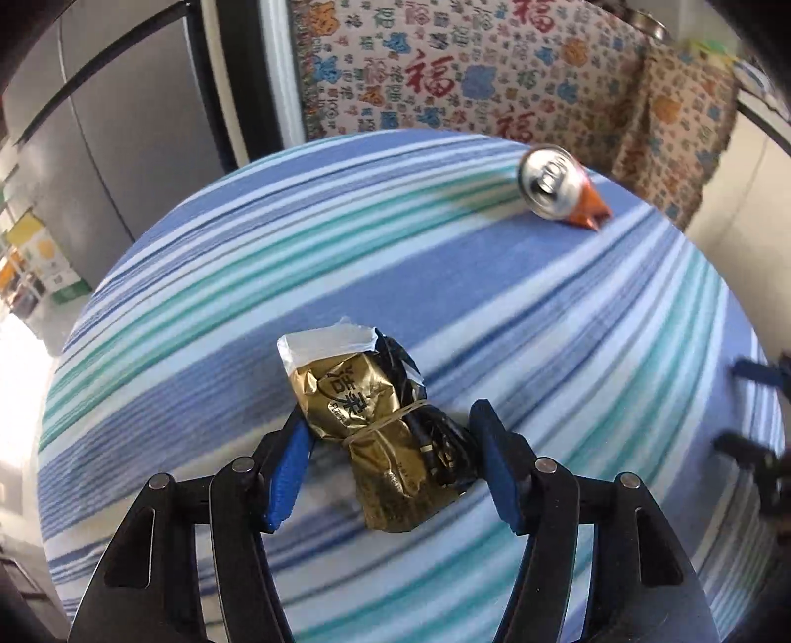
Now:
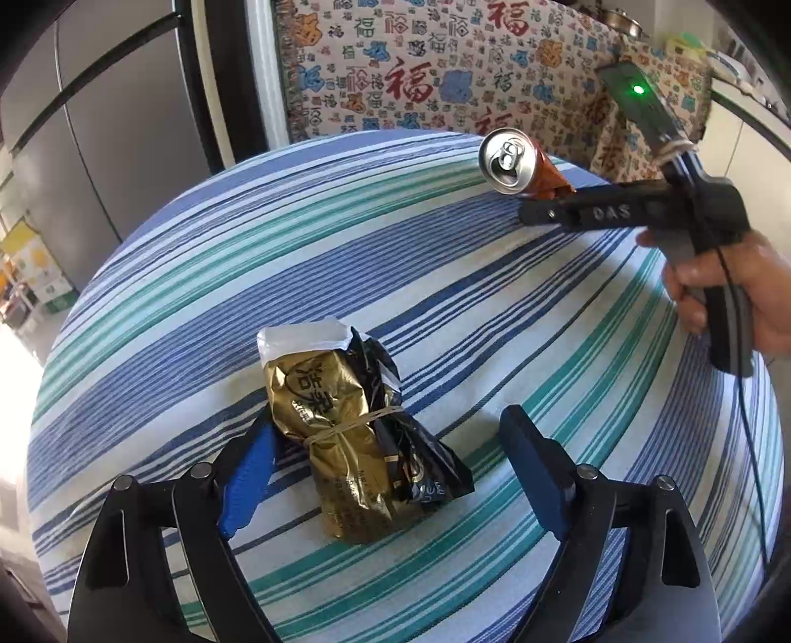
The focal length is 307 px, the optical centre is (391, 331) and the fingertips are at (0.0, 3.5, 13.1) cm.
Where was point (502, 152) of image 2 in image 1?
[543, 171]
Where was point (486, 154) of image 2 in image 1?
[525, 172]
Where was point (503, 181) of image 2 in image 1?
[541, 203]
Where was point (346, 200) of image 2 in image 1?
[370, 216]
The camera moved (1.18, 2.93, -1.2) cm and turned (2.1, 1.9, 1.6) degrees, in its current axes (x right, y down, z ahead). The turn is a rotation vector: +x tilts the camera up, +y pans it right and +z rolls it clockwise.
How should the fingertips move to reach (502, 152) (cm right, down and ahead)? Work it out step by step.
In image 1: (543, 171)
Lens distortion: too large to triangulate
Estimated depth ≈ 18.6 cm
Right of the camera ≈ 8.1 cm
Down from the camera ≈ -13.1 cm
From the fingertips = (right, down, depth) - fingertips = (8.1, -13.1, 18.6) - (0.0, 3.5, 13.1) = (8.1, -16.6, 5.5) cm
If I closed now, would that point be between the fingertips? no
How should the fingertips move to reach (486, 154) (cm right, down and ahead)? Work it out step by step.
In image 1: (525, 172)
Lens distortion: too large to triangulate
Estimated depth ≈ 19.8 cm
Right of the camera ≈ 7.3 cm
Down from the camera ≈ -13.6 cm
From the fingertips = (right, down, depth) - fingertips = (7.3, -13.6, 19.8) - (0.0, 3.5, 13.1) = (7.3, -17.1, 6.7) cm
If I closed now, would that point be between the fingertips? no
